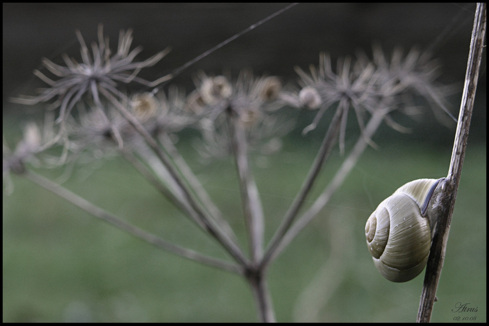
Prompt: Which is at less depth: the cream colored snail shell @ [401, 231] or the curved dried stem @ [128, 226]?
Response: the cream colored snail shell

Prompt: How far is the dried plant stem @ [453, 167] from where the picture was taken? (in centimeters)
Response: 10.7 cm

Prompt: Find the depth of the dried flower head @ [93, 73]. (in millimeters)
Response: 136 mm

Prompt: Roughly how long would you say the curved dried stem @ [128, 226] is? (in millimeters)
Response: 66 mm

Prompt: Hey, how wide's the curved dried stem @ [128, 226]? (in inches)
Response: 0.1 in

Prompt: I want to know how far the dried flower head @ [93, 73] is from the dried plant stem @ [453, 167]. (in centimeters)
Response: 7.7 cm

